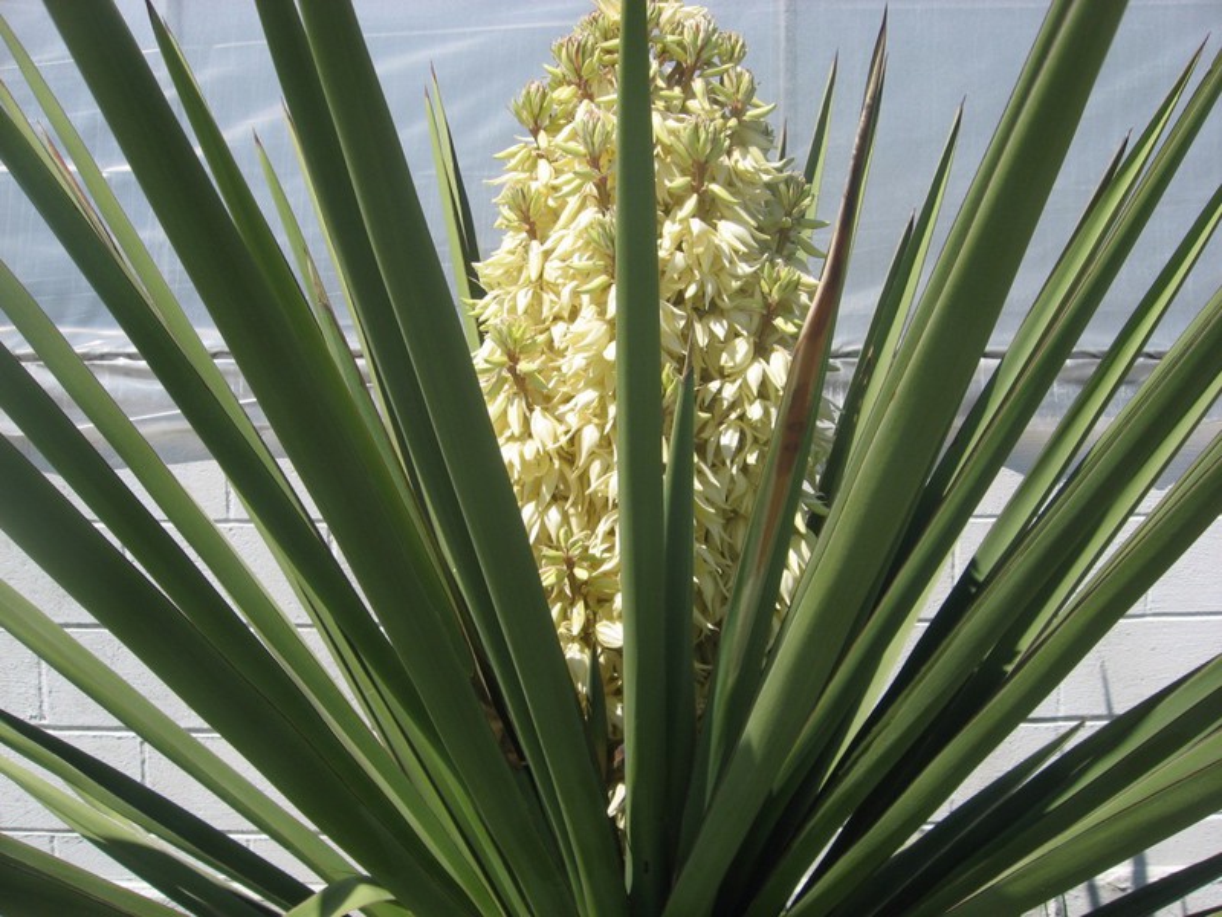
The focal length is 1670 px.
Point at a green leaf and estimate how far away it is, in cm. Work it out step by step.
Position in the image: (785, 466)
Edges: (706, 784), (883, 26)
Apparent size = sqrt((883 - 706)**2 + (784 - 26)**2) = 778 px
Physical size ~ 65.0 cm
Distance from the camera = focal length * physical size / apparent size = 1670 * 65.0 / 778 = 139.5 cm
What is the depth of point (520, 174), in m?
1.64
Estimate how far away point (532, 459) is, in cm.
156.1
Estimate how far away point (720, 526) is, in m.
1.56
